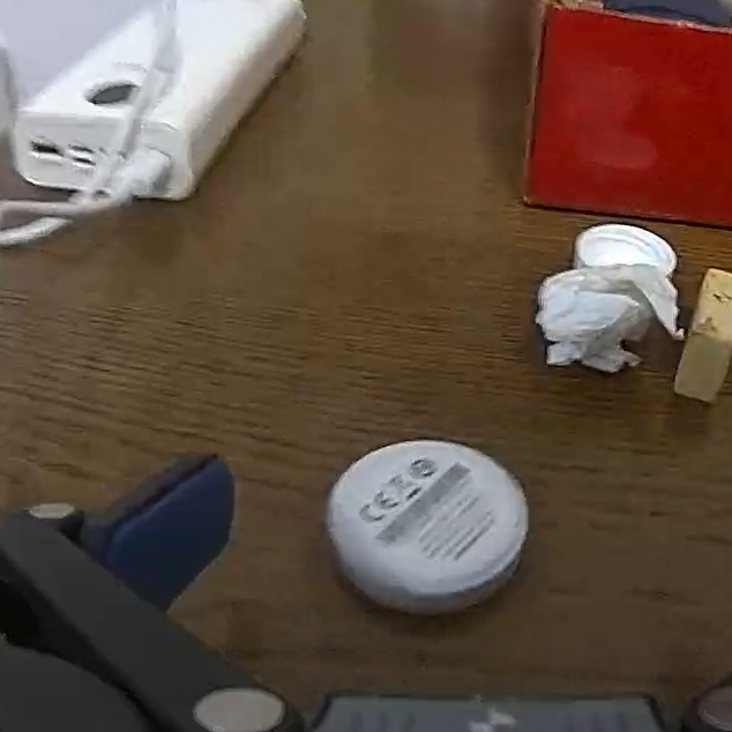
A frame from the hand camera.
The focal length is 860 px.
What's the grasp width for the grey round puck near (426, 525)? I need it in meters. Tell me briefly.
To fit around the grey round puck near (426, 525), the fingers should spread 0.040 meters.
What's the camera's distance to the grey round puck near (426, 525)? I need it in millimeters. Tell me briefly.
Measured from the camera, the grey round puck near (426, 525) is 165 millimeters away.
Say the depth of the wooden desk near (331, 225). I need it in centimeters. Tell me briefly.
In camera coordinates, the wooden desk near (331, 225) has a depth of 26.9 centimeters.
